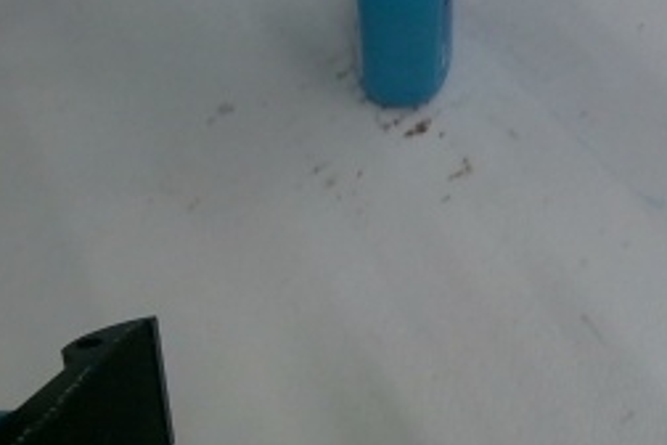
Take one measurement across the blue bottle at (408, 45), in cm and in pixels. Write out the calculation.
Actual size ≈ 4.2 cm
Opposite edges: (361, 45), (448, 45)
Apparent size = 448 − 361 = 87 px
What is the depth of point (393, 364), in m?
0.248
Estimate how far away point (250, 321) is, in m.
0.258
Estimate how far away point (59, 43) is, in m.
0.329
